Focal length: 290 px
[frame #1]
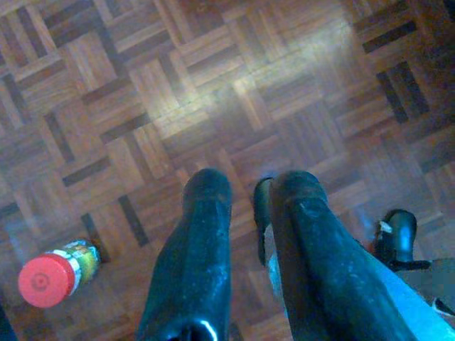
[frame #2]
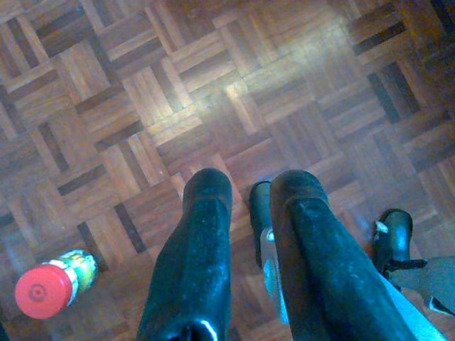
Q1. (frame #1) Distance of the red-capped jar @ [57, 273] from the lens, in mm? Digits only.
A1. 558

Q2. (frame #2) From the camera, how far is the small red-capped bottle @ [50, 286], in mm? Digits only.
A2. 552

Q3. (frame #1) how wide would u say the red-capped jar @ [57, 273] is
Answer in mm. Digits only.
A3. 98

